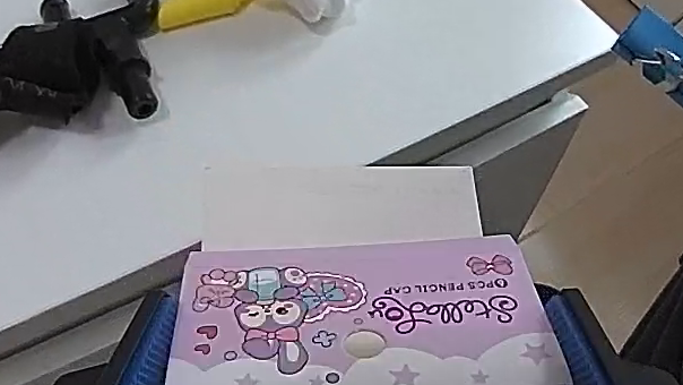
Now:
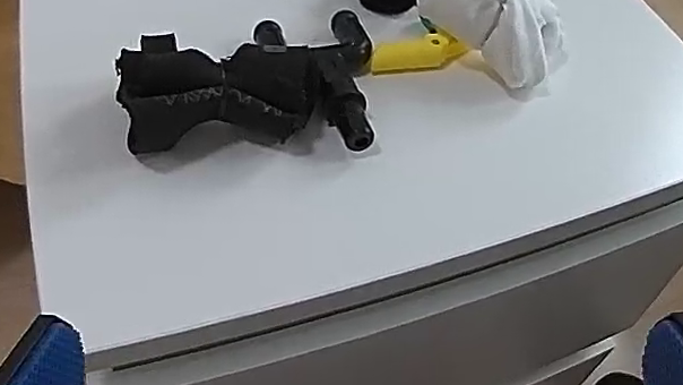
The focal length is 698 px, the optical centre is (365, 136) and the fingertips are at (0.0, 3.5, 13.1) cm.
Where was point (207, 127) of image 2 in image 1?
out of view
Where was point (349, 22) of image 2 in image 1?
out of view
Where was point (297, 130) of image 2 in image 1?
[81, 107]
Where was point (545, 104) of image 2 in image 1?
[352, 34]
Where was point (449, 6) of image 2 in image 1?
out of view
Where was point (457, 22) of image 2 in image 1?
out of view
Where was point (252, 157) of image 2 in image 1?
[41, 143]
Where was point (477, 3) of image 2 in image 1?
out of view
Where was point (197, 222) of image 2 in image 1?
out of view
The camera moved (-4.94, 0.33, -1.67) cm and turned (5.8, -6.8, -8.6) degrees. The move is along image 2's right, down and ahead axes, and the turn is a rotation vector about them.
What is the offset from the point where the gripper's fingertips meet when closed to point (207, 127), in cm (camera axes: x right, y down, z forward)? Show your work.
Same point in image 1: out of view, so can't triangulate
Depth ≈ 28.4 cm
Right of the camera = (x - centre x) · depth / focal length = (207 - 365) · 28.4 / 698 = -6.4 cm
Down from the camera = (y - centre y) · depth / focal length = (127 - 136) · 28.4 / 698 = -0.4 cm
Offset = (right, down, depth) - fingertips = (-6.4, -0.4, 28.4) - (0.0, 3.5, 13.1) = (-6.4, -3.9, 15.3) cm
Between the fingers? no
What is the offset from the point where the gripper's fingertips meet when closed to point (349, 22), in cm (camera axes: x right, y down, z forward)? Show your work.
Same point in image 1: out of view, so can't triangulate
Depth ≈ 32.4 cm
Right of the camera = (x - centre x) · depth / focal length = (349 - 365) · 32.4 / 698 = -0.7 cm
Down from the camera = (y - centre y) · depth / focal length = (22 - 136) · 32.4 / 698 = -5.3 cm
Offset = (right, down, depth) - fingertips = (-0.7, -5.3, 32.4) - (0.0, 3.5, 13.1) = (-0.7, -8.8, 19.3) cm
Between the fingers? no
